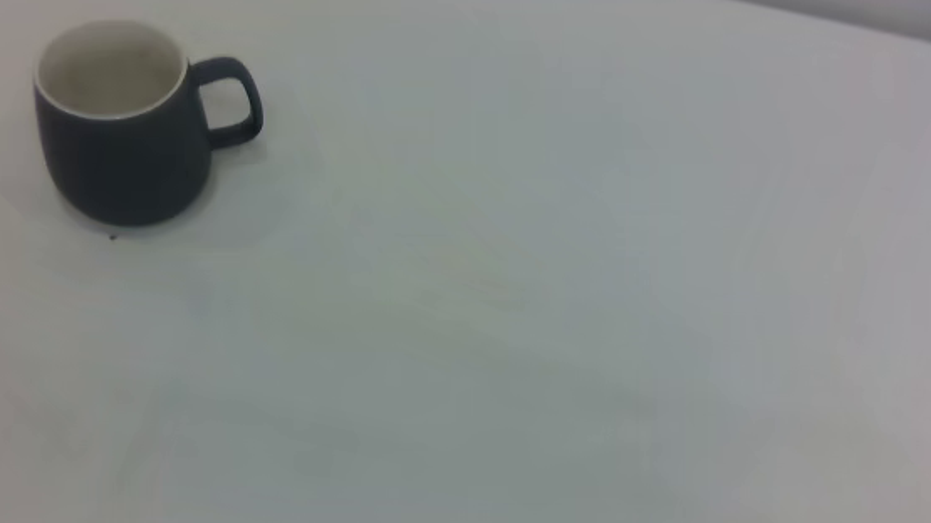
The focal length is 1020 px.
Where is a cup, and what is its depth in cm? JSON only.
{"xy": [126, 134], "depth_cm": 53.6}
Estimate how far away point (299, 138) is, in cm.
64.1
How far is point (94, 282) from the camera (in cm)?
57.6
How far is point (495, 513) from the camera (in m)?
0.515
